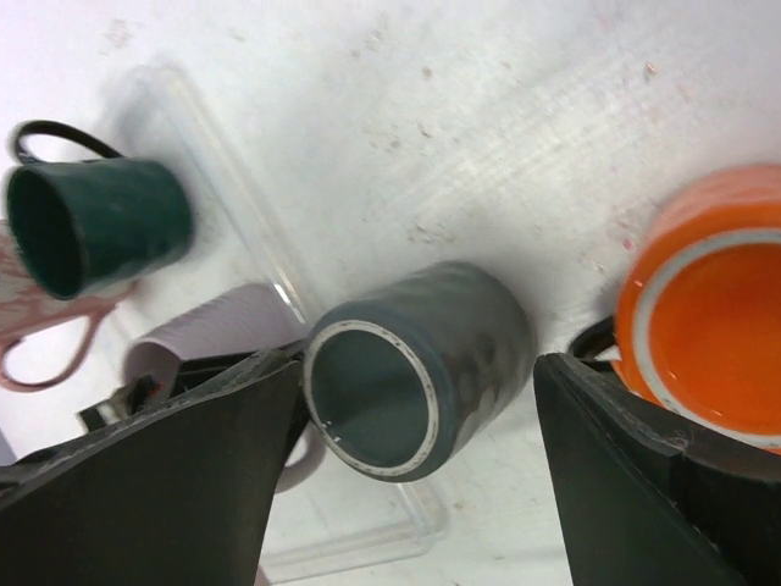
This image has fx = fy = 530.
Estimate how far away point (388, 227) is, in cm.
31.0
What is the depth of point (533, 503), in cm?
31.9
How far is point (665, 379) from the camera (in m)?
0.173
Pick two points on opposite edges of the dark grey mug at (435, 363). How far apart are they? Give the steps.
Physical size ≈ 11.9 cm
Edges: (316, 424), (527, 318)
Size in pixels = sqrt((527 - 316)^2 + (424 - 318)^2) = 236 px
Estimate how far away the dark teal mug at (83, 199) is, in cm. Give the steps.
Physical size ≈ 10.9 cm
Edges: (8, 224), (168, 171)
Size in pixels = sqrt((168 - 8)^2 + (224 - 171)^2) = 169 px
Distance from the camera = focal length * physical size / size in pixels = 530 * 10.9 / 169 = 34.2 cm
